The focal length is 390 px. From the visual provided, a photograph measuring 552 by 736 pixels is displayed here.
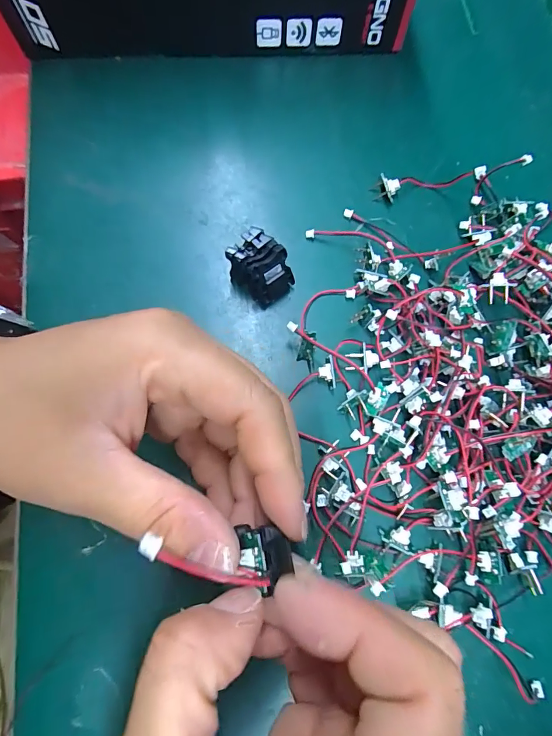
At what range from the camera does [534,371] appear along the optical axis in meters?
0.185

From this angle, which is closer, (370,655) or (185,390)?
(370,655)

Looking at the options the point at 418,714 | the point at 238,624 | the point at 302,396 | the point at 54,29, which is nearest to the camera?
the point at 418,714

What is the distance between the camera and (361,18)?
0.236m

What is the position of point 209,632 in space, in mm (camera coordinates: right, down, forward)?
(-17, 67, 99)

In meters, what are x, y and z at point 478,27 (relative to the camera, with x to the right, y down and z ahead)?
(0.139, -0.233, 0.267)

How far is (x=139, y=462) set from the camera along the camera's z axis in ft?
0.385

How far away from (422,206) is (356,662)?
0.716 feet

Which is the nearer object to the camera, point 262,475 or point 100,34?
point 262,475

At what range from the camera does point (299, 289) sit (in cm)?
20.6

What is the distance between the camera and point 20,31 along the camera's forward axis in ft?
0.760

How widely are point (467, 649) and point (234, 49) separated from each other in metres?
0.350

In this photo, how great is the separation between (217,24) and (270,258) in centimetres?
16.3

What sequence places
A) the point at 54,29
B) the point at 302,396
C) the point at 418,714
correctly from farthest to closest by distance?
1. the point at 54,29
2. the point at 302,396
3. the point at 418,714

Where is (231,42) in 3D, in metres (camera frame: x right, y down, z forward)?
(-0.028, -0.204, 0.244)

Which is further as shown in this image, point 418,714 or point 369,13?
point 369,13

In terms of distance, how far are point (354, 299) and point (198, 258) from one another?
0.088m

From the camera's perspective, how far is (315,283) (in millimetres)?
206

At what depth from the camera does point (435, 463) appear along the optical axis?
173mm

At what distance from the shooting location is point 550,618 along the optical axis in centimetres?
16.7

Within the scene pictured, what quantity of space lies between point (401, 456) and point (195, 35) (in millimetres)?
273

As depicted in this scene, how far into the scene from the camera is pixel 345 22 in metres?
0.237
